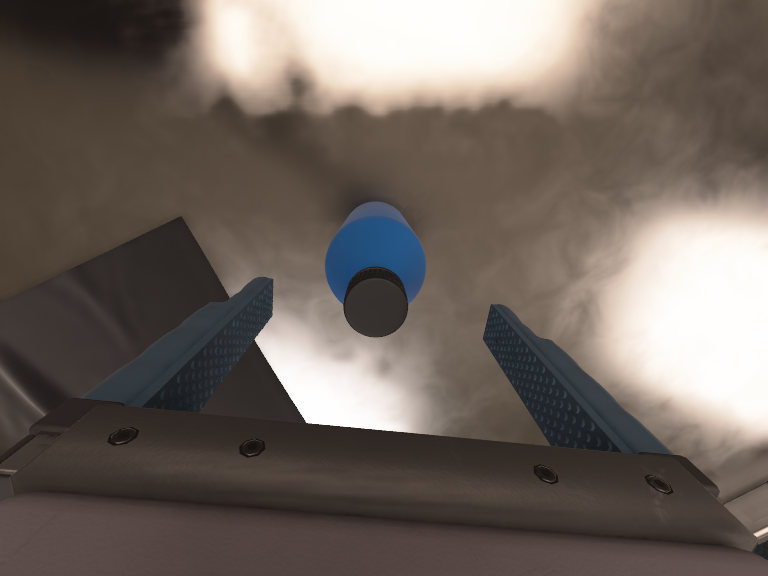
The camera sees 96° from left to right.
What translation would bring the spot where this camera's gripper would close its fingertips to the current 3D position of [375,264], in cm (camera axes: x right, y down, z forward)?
(-0.3, -2.6, -2.3)

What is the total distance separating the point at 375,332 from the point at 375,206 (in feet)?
0.515

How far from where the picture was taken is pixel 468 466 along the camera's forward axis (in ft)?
0.227

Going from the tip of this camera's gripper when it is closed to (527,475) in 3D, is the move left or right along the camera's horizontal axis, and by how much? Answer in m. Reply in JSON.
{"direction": "right", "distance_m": 0.030}

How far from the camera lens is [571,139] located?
1.125 feet

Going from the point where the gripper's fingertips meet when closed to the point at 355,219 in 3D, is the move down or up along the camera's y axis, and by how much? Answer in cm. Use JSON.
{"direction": "up", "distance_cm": 5.7}

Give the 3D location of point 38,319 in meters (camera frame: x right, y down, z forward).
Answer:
(-0.387, 0.035, 0.386)

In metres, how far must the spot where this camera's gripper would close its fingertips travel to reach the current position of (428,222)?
0.183

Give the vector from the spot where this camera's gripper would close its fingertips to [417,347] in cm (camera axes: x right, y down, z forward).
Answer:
(4.1, 5.7, 20.1)

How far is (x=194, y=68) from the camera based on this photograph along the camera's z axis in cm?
31.7

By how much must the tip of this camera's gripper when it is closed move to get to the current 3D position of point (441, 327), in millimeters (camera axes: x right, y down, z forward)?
(68, 33, 194)

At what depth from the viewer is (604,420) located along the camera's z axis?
0.108 m

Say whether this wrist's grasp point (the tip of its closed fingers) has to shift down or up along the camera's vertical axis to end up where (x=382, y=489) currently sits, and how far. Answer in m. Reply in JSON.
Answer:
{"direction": "down", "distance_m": 0.023}

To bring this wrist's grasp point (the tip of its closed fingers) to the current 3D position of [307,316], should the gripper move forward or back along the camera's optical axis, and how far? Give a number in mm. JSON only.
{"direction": "forward", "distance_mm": 186}

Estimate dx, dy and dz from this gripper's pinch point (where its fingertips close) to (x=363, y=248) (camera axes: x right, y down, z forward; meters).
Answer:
(-0.010, -0.035, -0.012)

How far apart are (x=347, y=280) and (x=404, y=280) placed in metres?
0.032

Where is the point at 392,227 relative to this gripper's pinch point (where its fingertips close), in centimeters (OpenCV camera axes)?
(0.7, -5.0, 0.3)

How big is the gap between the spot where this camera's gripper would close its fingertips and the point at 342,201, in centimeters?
18.5

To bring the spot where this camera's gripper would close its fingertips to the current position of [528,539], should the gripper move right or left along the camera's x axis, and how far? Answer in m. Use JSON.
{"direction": "right", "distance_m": 0.025}
